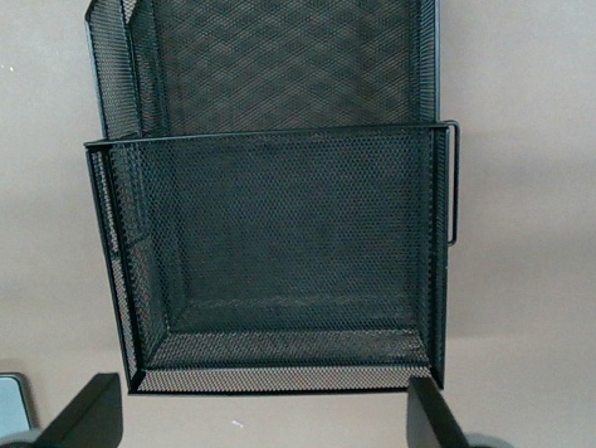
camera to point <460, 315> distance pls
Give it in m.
0.513 m.
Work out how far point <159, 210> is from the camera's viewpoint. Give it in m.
0.462 m.
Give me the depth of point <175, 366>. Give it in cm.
40.4 cm.
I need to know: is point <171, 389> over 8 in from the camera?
Yes.
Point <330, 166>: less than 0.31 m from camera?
No.
